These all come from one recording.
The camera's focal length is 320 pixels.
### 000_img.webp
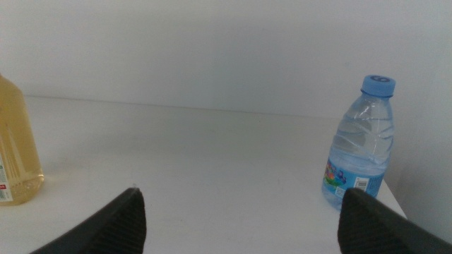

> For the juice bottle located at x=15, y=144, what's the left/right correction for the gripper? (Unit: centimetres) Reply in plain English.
About 24.0 cm left, I think.
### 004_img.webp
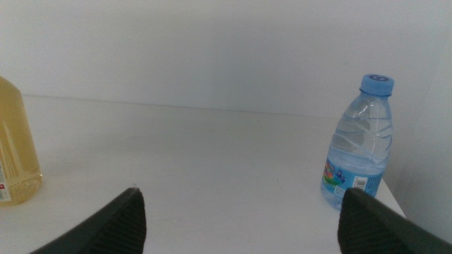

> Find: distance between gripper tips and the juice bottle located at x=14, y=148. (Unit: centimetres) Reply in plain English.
Something like 33.7 cm.
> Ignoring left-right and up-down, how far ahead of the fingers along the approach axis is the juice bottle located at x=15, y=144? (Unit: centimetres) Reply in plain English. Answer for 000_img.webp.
Something like 22.4 cm.
